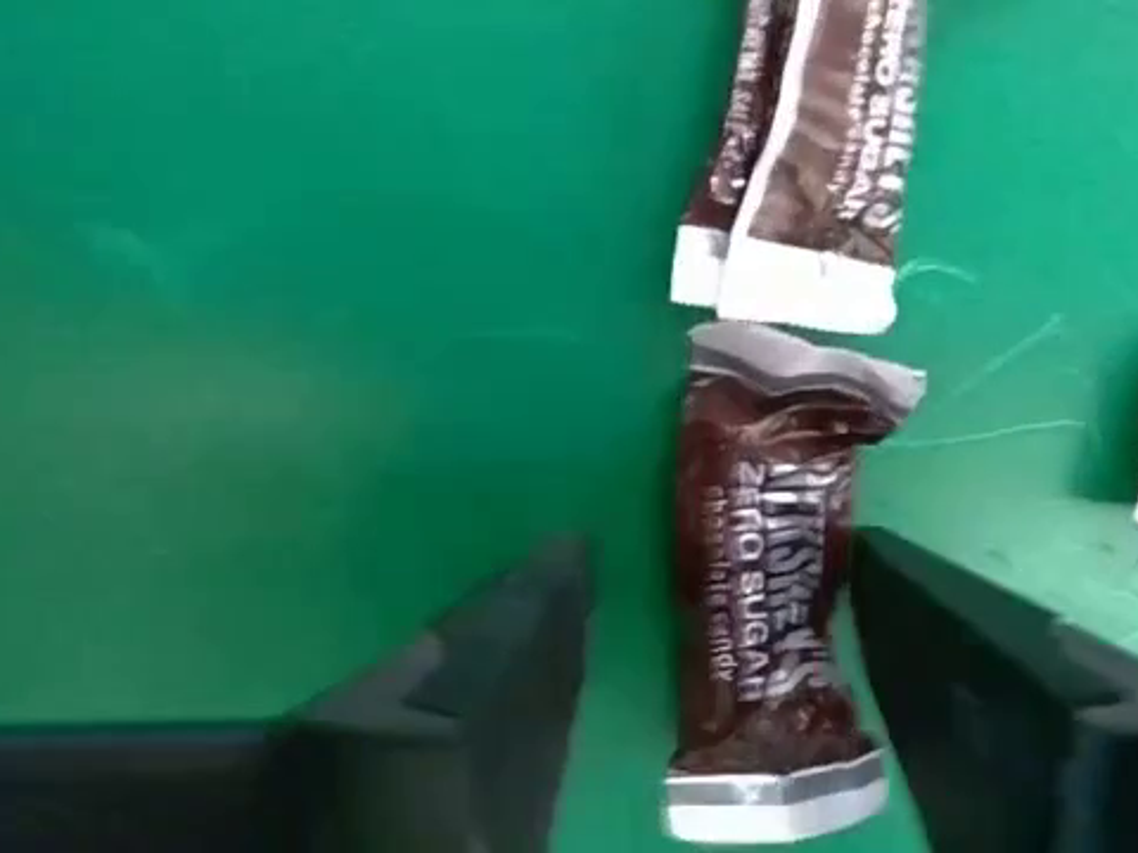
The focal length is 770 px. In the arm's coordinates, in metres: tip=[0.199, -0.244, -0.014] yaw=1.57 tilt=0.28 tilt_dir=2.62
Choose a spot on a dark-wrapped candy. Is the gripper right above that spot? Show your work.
Dark-wrapped candy: at (774, 569)
Going straight down, the gripper lands at: (731, 558)
Offset right in the picture ≈ 0.001 m
Offset up in the picture ≈ 0.004 m
Picture right, in the arm's axes = (cos(yaw), sin(yaw)) = (cos(1.57), sin(1.57)) = (0.001, 1.000)
Picture up, in the arm's axes = (-sin(yaw), cos(yaw)) = (-1.000, 0.001)
Move = offset right × picture right + offset up × picture up = 0.001 × (0.001, 1.000) + 0.004 × (-1.000, 0.001) = (-0.004, 0.001) m
Target = tip + move = (0.199, -0.244) + (-0.004, 0.001) = (0.195, -0.243) m
Length of the move = √((-0.004)² + 0.001²) = 0.004 m
Lined up (within 0.02 m)? 0.004 < 0.02, so yes
